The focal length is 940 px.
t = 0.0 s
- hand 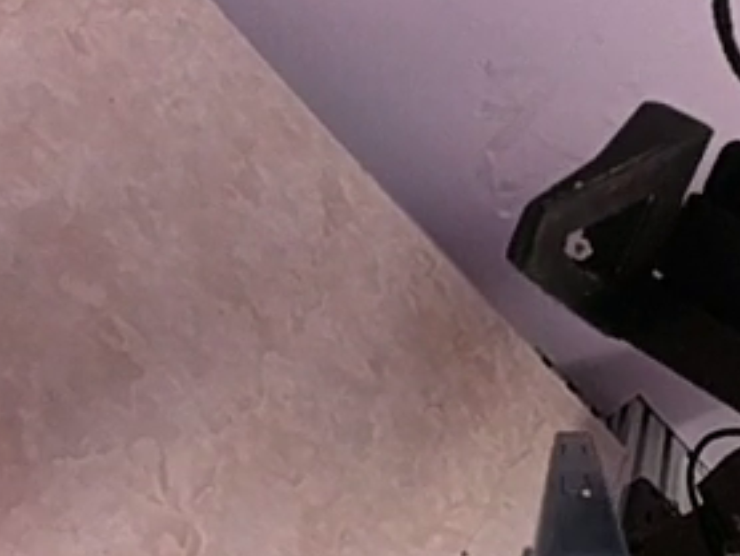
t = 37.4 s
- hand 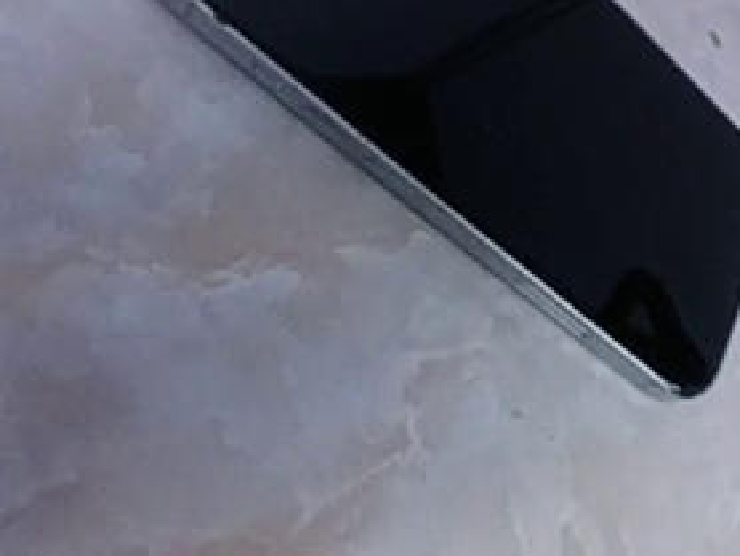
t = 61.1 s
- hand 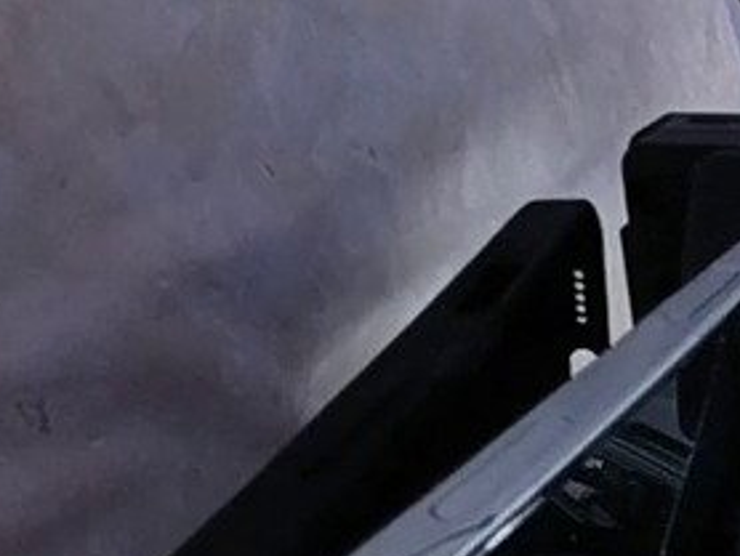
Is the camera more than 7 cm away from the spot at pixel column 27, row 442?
yes

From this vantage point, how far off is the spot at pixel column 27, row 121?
14.6 cm, roughly.

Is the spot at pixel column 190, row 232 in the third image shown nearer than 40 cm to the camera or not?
yes

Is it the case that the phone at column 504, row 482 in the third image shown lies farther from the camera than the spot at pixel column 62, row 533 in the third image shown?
no

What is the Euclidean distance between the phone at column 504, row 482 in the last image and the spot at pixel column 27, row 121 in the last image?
Around 10.6 cm, point to point.

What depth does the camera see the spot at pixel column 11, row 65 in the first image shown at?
Its depth is about 49.3 cm.

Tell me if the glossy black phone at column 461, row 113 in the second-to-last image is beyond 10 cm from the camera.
yes

